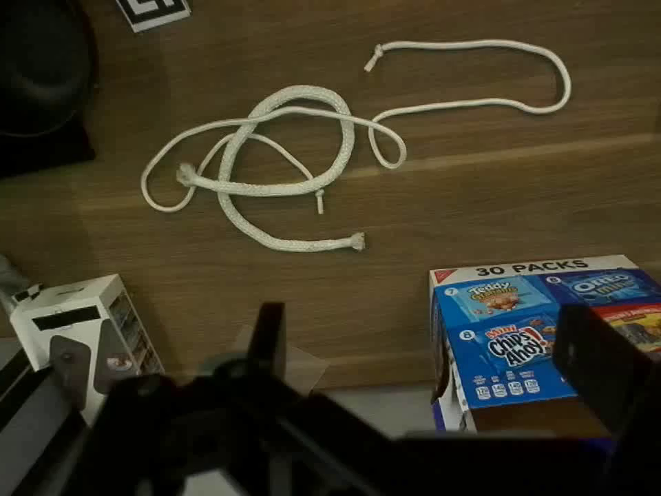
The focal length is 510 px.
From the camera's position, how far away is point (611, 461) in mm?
79

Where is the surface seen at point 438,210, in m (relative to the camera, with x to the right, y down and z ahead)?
(0.130, -0.045, 0.609)

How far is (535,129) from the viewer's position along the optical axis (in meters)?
0.561

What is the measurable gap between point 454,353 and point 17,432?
0.520 meters

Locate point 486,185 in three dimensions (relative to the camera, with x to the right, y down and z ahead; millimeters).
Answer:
(182, -73, 592)

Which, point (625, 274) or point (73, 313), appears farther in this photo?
point (73, 313)

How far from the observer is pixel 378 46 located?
52.8 centimetres

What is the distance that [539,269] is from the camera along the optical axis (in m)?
0.607

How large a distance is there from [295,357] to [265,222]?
0.700 feet

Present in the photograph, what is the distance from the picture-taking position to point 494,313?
0.538m

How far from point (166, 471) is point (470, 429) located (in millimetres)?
449

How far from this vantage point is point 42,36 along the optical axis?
0.534 meters

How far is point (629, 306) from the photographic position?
51.2 cm

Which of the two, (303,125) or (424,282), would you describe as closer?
(303,125)

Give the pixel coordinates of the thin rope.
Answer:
(476, 104)

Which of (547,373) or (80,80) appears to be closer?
(547,373)

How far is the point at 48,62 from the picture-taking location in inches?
21.49

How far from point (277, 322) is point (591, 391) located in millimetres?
88
